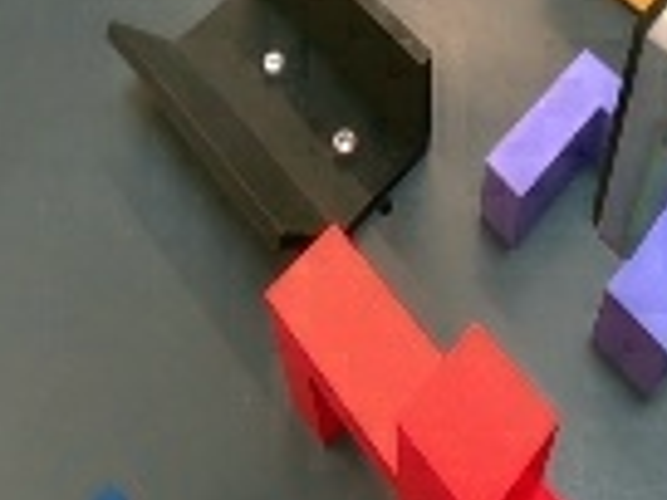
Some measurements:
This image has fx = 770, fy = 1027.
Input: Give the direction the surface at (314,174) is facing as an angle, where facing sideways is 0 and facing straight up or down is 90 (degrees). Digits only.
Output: 89
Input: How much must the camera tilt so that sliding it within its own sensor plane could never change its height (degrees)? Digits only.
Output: 31
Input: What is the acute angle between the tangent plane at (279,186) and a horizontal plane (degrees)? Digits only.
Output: 49
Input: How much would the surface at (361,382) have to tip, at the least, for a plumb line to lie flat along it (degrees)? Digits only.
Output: 89
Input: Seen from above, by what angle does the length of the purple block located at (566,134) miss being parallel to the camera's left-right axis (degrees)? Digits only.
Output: 42
